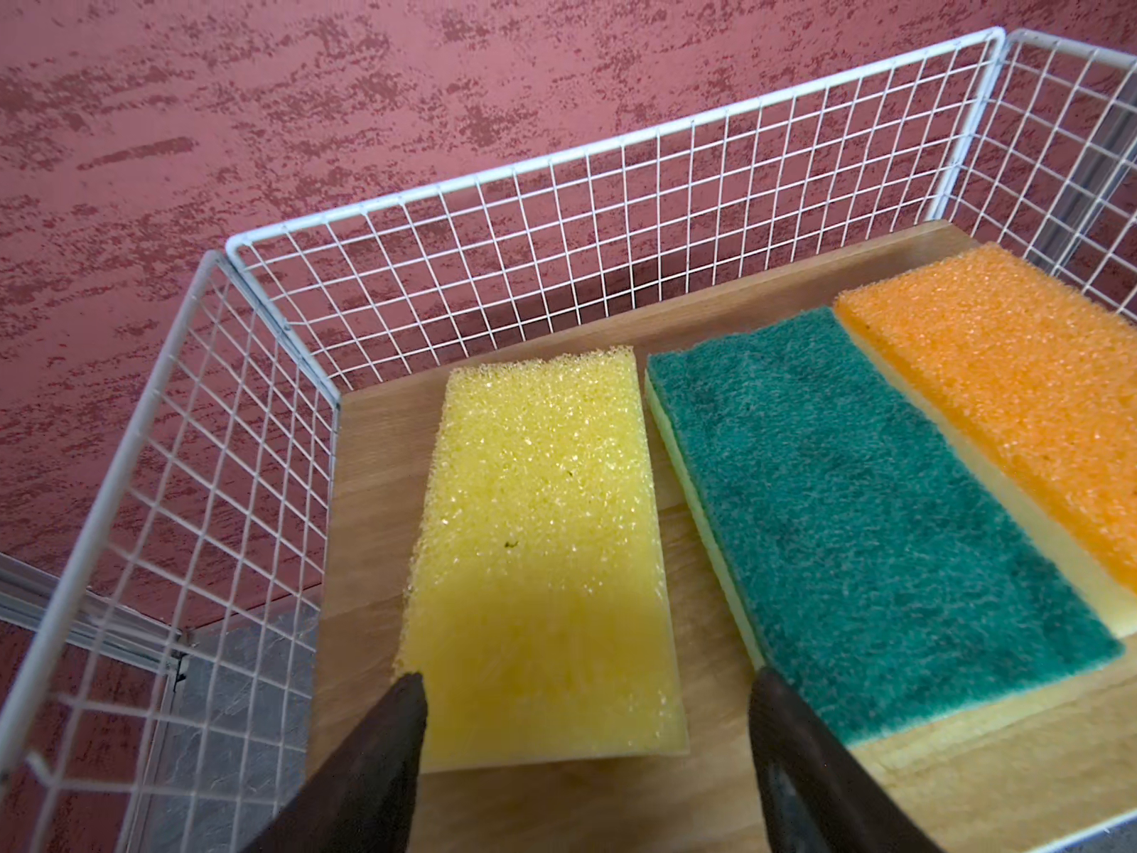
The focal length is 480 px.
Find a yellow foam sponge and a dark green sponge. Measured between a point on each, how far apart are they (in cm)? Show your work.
Yellow foam sponge: at (537, 623), depth ≈ 11.7 cm
Dark green sponge: at (907, 605), depth ≈ 11.0 cm
Difference across the image ≈ 8.6 cm
Depth difference = 11.7 - 11.0 = 0.7 cm
Distance = sqrt(difference across the image^2 + depth difference^2) = sqrt(8.6^2 + 0.7^2) = 8.6 cm
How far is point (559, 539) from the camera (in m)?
0.129
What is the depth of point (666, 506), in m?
0.155
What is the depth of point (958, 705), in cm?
9.8
